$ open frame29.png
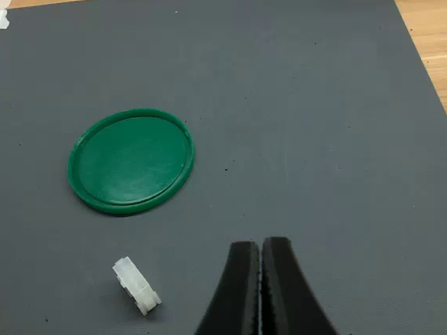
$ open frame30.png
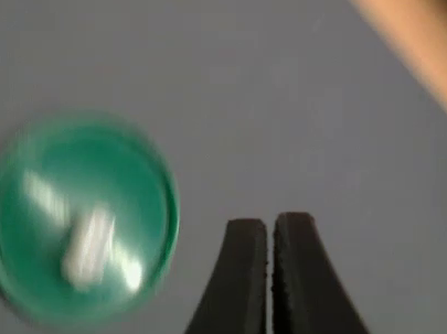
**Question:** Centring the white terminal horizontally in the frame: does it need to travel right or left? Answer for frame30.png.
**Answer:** right

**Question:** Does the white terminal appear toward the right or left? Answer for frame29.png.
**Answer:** left

